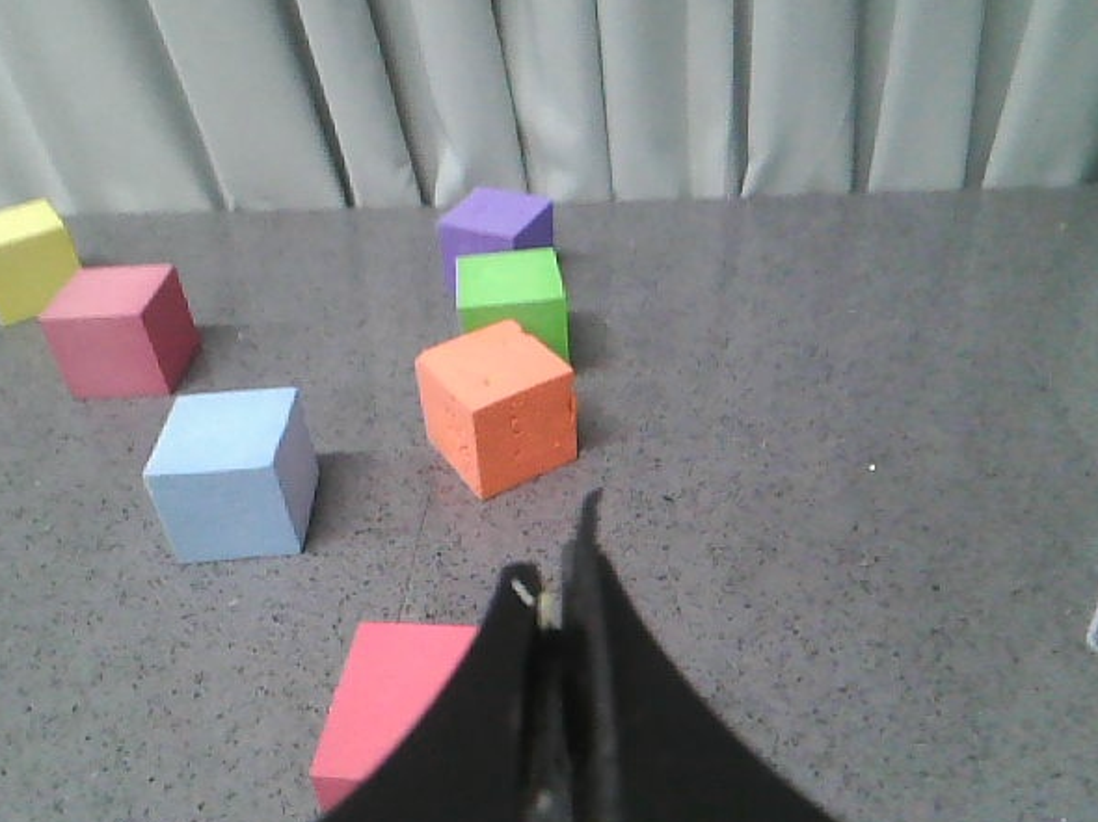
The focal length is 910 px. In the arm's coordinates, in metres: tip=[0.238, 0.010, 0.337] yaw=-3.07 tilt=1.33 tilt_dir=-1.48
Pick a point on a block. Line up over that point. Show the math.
Block: pixel (231, 475)
Going straight down, the gripper lands: below the image
Error right in the image ≈ -0.162 m
Error up in the image ≈ 0.242 m
Image right, in the arm's axes = (cos(yaw), sin(yaw)) = (cos(-3.07), sin(-3.07)) = (-0.997, -0.072)
Image up, in the arm's axes = (-sin(yaw), cos(yaw)) = (0.072, -0.997)
Move = error right × image right + error up × image up = -0.162 × (-0.997, -0.072) + 0.242 × (0.072, -0.997) = (0.179, -0.230) m
New position = tip + move = (0.238, 0.010) + (0.179, -0.230) = (0.417, -0.220) m
Distance to move = √(0.179² + (-0.230)²) = 0.291 m
Already lined up (within 0.02 m)? 0.291 ≥ 0.02, so no
